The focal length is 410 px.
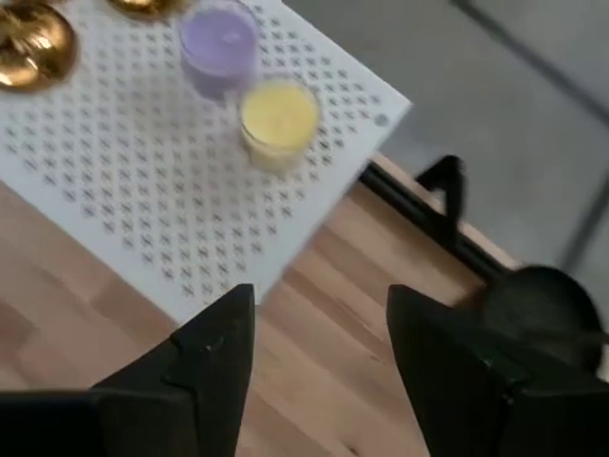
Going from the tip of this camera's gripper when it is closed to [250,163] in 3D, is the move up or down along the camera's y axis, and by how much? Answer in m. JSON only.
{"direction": "up", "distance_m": 0.063}

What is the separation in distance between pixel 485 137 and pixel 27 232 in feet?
4.976

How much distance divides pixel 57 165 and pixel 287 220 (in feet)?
0.494

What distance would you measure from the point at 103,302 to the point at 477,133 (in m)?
1.471

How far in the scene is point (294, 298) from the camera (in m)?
0.421

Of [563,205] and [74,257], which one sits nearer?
[74,257]

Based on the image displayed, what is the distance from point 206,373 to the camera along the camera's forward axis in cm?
6.3

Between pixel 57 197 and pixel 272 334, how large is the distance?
0.237m

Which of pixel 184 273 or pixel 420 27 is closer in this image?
pixel 184 273

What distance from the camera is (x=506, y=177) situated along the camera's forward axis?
1.509 meters

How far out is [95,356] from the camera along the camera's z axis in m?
0.370

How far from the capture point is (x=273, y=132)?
0.810 ft

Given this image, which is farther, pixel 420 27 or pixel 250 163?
pixel 420 27

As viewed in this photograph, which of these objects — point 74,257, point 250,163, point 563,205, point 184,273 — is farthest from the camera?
point 563,205

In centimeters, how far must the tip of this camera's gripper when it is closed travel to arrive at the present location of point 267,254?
16.0

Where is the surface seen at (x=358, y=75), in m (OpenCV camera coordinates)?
(0.040, -0.115, 0.312)

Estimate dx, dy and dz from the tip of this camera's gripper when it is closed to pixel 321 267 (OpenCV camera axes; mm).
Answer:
(12, 22, 325)

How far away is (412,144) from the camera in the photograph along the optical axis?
57.49 inches

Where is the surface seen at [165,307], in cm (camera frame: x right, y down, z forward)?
(-8.5, 4.9, 24.7)

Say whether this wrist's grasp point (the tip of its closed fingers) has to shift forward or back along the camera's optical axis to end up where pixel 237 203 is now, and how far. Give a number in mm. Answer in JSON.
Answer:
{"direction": "forward", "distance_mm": 161}

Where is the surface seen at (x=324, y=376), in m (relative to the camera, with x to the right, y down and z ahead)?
(0.019, 0.148, 0.410)

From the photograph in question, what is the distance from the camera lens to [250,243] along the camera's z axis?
266mm

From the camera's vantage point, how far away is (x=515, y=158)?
153.9cm

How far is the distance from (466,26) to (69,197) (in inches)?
69.93

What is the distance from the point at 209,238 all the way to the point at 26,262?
9.28 inches

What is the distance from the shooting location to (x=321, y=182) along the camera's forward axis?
28.6cm

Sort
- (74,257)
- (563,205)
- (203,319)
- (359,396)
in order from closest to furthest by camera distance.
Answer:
(203,319) < (74,257) < (359,396) < (563,205)
